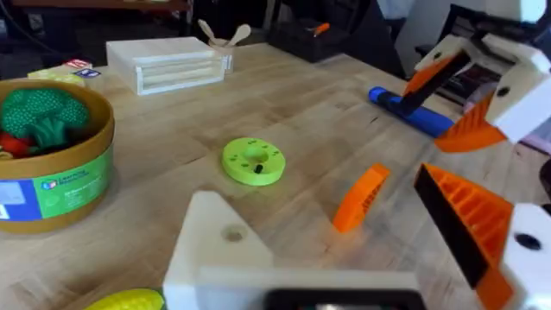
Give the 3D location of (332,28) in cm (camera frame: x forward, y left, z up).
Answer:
(98.7, -17.6, 39.3)

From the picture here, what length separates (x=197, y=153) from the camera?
0.461m

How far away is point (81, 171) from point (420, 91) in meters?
0.382

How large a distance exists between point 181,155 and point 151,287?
20.3 cm

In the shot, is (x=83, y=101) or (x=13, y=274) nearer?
(x=13, y=274)

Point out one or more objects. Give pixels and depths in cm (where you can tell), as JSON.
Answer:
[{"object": "lime-green disc", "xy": [252, 161], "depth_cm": 46.2}, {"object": "yellow vegetable", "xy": [129, 300]}, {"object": "blue screwdriver", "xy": [411, 110], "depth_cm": 40.7}, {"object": "bare white holder", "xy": [225, 246]}, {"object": "clear box", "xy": [167, 65]}, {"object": "bucket", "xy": [51, 173], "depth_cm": 26.3}]

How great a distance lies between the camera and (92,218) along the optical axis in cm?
33.5

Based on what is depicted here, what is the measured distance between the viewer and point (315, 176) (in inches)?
18.74

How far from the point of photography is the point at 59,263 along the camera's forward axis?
11.36 inches

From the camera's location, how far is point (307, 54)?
892mm

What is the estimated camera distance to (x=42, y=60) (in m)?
1.406

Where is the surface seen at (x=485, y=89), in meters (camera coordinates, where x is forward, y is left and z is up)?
(0.818, -0.543, 0.169)

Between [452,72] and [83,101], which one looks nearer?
[83,101]

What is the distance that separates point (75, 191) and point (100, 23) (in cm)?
358.8

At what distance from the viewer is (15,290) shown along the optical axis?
26.3 centimetres

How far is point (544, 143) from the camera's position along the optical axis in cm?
73.4

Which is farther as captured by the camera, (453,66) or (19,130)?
(453,66)

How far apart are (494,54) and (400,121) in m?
0.371
